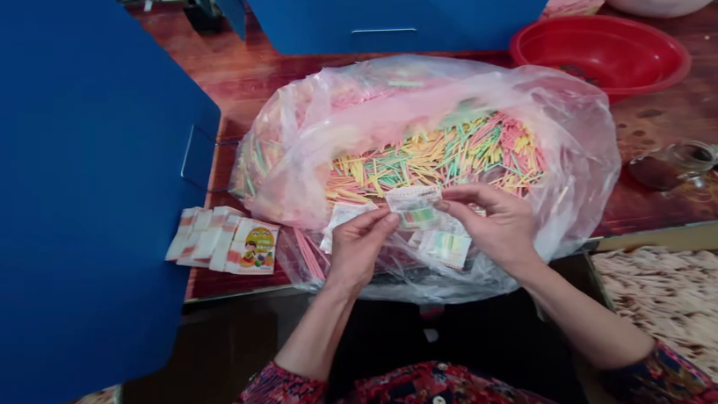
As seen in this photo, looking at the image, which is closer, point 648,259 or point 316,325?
point 316,325

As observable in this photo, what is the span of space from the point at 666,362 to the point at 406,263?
0.897 ft

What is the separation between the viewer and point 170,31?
0.796m

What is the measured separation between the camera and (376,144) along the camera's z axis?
46.3 cm

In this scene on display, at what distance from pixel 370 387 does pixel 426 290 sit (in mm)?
163

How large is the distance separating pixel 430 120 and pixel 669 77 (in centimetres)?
46.5

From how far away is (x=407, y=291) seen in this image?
0.397 metres

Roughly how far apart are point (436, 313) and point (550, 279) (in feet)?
1.174

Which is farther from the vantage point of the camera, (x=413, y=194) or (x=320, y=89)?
(x=320, y=89)

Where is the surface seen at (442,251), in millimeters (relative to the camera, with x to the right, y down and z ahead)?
(126, 99, 407)

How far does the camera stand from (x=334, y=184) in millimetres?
473

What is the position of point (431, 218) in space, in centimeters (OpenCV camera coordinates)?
(8.9, 2.7, 32.8)

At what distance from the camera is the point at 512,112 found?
45.0 cm

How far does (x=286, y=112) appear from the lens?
0.462 metres

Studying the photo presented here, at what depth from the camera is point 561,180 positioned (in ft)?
1.395

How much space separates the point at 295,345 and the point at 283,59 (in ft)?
2.569

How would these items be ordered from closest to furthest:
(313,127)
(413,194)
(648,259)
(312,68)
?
(413,194) < (313,127) < (648,259) < (312,68)

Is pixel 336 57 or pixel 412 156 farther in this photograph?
pixel 336 57

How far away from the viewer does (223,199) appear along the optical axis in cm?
52.2

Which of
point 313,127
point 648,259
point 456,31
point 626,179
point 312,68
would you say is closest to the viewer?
point 313,127

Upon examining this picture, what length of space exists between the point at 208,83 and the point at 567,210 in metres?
0.846

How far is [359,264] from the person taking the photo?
12.05 inches

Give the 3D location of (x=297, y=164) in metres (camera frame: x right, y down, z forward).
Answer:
(-0.084, -0.069, 0.388)
